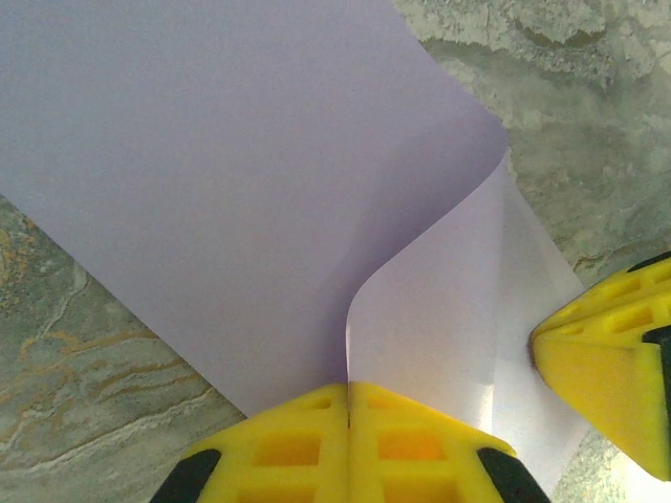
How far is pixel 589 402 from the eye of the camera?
107 millimetres

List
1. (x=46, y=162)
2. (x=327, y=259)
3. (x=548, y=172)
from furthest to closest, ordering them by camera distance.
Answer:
(x=548, y=172), (x=327, y=259), (x=46, y=162)

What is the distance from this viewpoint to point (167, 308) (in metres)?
0.088

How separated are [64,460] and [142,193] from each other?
0.183 ft

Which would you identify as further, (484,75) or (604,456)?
(604,456)

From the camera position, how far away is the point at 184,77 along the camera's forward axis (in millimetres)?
89

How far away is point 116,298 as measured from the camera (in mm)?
84

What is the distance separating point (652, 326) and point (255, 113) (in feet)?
0.341

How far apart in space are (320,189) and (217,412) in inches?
2.24

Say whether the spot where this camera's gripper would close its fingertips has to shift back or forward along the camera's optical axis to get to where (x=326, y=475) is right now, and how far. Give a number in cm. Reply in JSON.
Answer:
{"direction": "back", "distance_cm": 3.6}

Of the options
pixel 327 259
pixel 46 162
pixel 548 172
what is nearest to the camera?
pixel 46 162

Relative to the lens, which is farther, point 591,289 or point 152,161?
point 591,289

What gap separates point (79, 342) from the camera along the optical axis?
3.22 inches

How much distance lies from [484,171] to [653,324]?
0.056 metres

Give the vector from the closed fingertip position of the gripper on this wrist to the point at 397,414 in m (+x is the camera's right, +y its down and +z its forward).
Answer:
(0.009, -0.006, -0.019)

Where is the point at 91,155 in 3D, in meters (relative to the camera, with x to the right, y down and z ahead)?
(-0.050, -0.020, 0.082)

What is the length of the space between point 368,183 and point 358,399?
0.053m

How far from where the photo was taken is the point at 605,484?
14.0 cm

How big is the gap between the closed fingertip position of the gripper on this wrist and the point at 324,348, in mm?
15

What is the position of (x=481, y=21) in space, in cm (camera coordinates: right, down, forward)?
(4.1, -6.7, 11.9)

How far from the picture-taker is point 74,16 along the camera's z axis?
81 millimetres

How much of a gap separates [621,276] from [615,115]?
57mm

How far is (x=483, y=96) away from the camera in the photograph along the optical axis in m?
0.119

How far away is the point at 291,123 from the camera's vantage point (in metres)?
0.098

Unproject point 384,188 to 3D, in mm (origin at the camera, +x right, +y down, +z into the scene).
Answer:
(11, -17, 107)

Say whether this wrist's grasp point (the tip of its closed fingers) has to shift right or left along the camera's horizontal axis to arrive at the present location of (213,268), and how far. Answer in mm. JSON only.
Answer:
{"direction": "left", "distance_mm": 30}

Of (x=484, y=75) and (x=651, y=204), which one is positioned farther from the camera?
(x=651, y=204)
